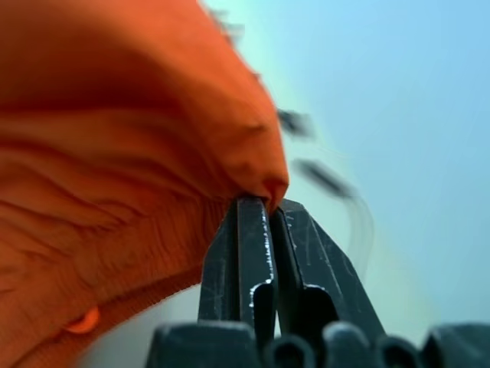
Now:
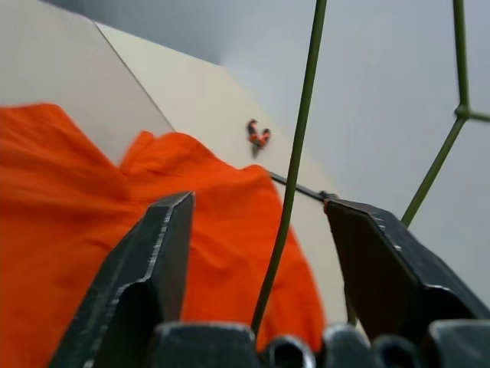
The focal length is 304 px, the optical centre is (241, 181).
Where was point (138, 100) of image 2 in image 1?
out of view
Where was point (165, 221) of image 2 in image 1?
on the gripper
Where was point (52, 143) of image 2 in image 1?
out of view
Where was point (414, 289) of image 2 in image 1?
on the gripper
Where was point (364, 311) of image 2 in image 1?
on the gripper
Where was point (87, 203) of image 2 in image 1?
out of view
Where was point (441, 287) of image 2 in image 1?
on the gripper
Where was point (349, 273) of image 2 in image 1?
on the gripper
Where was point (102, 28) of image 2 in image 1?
out of view
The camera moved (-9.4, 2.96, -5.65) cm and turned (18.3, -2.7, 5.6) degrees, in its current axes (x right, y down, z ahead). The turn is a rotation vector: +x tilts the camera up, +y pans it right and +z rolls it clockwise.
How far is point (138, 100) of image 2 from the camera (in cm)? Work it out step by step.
Same point in image 1: out of view, so can't triangulate
Depth by eye ≈ 48.5 cm
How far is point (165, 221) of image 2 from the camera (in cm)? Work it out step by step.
Same point in image 1: it moves with the camera, so can't triangulate
Depth by eye ≈ 7.3 cm
